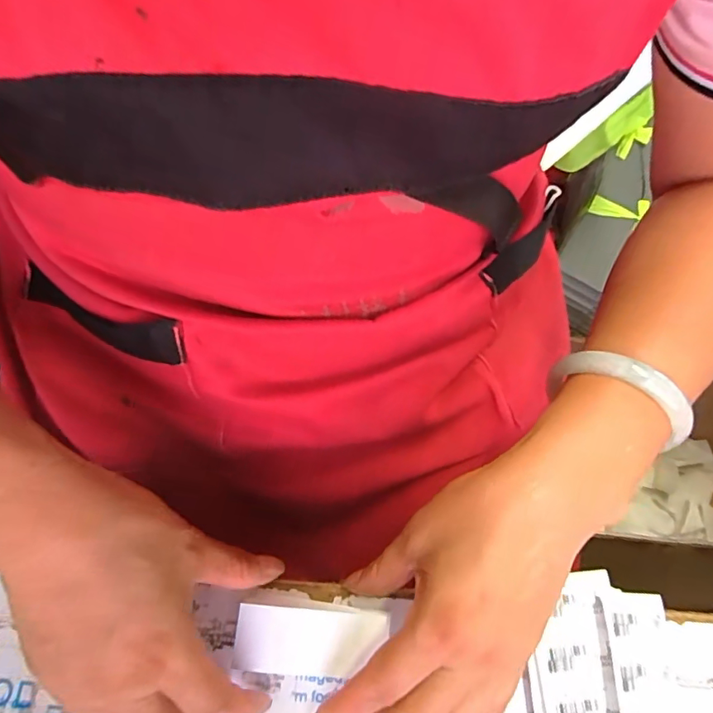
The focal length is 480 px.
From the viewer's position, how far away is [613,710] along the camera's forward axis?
9.04 inches

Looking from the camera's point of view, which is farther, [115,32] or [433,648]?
[433,648]

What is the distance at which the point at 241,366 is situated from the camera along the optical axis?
278mm

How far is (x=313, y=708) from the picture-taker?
240mm

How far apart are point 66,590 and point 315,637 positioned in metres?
0.12

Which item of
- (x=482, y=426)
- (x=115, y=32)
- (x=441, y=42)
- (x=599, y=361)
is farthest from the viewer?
(x=482, y=426)

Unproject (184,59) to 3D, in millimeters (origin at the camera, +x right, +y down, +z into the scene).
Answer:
(-55, -93, 166)

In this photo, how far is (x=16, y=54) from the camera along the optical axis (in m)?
0.15

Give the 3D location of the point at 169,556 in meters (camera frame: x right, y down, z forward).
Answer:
(-0.082, 0.088, 0.203)

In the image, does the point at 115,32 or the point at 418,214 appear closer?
the point at 115,32

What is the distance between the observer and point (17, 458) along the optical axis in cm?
18.9

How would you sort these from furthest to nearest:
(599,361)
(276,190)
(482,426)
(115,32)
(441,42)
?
(482,426) > (599,361) > (276,190) > (441,42) > (115,32)

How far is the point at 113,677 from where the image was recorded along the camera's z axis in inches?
7.05

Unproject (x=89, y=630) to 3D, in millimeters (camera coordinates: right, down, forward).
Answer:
(-105, 108, 179)

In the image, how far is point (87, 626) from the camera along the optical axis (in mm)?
179

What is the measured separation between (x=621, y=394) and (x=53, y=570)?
0.25 meters

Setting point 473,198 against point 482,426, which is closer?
point 473,198

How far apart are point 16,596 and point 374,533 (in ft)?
0.77

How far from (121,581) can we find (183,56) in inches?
7.49

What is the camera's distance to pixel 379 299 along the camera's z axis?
0.930ft

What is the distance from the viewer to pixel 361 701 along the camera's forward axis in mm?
194

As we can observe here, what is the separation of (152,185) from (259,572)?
0.19m

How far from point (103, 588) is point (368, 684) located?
0.382ft
